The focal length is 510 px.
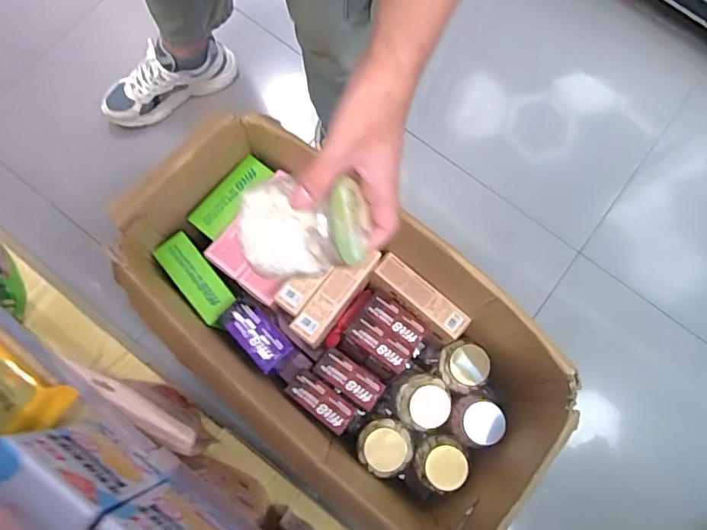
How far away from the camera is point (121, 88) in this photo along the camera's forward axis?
1.066 meters

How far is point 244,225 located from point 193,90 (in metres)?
0.819

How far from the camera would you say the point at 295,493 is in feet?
2.788

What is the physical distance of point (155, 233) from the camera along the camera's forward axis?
743 millimetres

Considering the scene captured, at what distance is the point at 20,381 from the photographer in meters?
0.513

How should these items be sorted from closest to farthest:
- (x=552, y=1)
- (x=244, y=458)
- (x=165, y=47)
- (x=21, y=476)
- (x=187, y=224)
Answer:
(x=21, y=476) → (x=187, y=224) → (x=244, y=458) → (x=165, y=47) → (x=552, y=1)

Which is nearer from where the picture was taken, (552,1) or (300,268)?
(300,268)

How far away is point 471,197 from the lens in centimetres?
131.0

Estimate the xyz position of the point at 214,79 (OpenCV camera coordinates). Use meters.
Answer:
(-0.304, -0.406, 1.123)

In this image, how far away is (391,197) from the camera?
42.0 cm

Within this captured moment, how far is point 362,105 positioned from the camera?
0.376 metres

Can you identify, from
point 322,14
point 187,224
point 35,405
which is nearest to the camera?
point 35,405

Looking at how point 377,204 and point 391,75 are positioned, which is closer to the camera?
point 391,75

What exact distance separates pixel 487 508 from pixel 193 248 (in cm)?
53.4

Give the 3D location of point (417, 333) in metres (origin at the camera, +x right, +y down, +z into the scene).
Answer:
(0.099, 0.106, 0.800)

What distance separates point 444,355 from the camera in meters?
0.818

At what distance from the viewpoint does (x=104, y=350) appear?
89.1 cm

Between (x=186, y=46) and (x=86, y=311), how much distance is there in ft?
1.767

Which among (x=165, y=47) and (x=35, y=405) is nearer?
(x=35, y=405)

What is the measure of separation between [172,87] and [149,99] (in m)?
0.053

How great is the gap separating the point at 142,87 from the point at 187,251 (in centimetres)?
49.3

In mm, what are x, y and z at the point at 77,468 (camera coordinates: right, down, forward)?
(-222, 164, 414)

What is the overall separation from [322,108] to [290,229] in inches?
18.99
